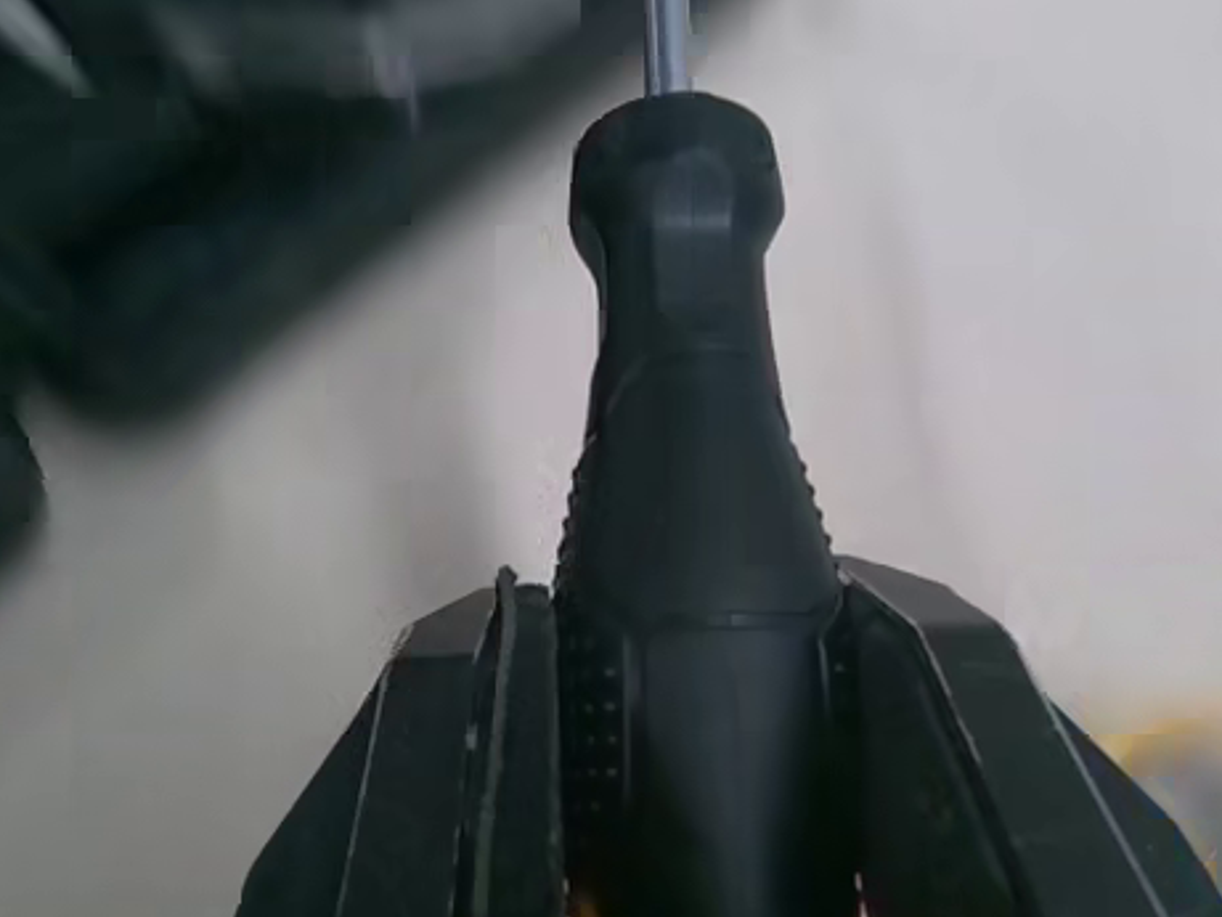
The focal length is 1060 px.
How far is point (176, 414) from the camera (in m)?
0.184
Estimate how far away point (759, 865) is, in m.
0.074
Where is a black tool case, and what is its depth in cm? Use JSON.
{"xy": [123, 284], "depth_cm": 17.8}
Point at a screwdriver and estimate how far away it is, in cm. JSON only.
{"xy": [701, 693], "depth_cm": 7.6}
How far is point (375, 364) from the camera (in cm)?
20.4
